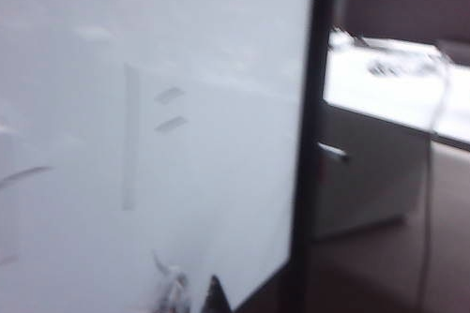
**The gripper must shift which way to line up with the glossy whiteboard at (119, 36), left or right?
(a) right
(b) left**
(b) left

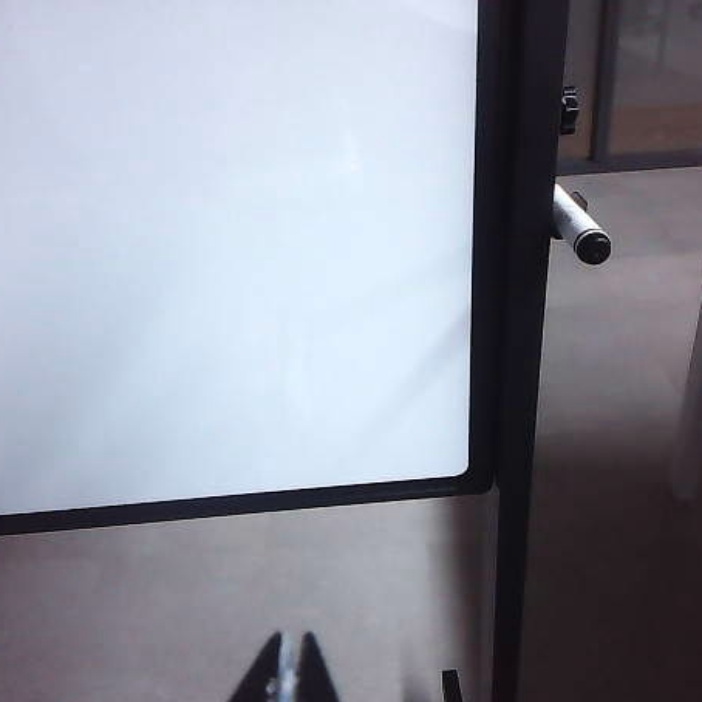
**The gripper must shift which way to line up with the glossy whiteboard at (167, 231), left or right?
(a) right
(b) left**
(b) left

